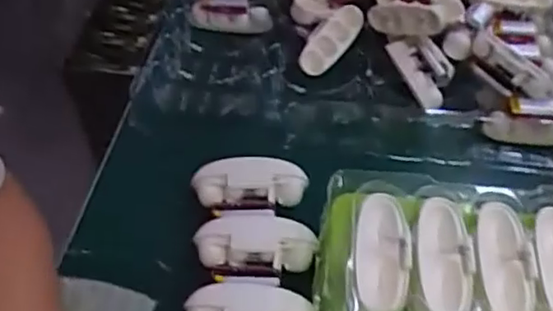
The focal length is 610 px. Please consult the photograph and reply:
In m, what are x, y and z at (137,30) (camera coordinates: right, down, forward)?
(-0.300, -0.274, 1.339)

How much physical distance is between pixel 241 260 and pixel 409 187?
0.321ft

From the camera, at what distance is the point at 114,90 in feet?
4.113

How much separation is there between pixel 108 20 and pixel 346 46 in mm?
1026

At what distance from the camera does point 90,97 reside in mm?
1303

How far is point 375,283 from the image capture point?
11.89 inches

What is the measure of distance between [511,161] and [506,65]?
0.065 meters

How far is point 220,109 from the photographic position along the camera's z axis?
0.418 meters

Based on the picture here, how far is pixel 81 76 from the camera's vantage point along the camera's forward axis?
1.299 meters

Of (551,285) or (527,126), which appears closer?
(551,285)

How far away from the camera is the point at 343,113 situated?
416 mm

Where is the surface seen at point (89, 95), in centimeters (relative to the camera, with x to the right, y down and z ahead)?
(-38.6, -12.6, 130.0)

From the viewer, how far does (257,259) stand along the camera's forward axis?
1.079ft

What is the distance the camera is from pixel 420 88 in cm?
40.7

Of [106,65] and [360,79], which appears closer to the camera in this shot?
[360,79]

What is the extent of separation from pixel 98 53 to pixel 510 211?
43.15 inches

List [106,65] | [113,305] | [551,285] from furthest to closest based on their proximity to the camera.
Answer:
[106,65]
[113,305]
[551,285]

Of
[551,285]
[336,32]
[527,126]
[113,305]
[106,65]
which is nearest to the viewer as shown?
[551,285]

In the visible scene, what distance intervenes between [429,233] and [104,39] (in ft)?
3.828

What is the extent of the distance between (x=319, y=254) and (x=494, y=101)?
0.594 ft

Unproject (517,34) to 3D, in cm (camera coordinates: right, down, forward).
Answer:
(18.7, -9.4, 45.3)

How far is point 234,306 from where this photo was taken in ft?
0.999

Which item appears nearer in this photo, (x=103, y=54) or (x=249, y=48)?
(x=249, y=48)
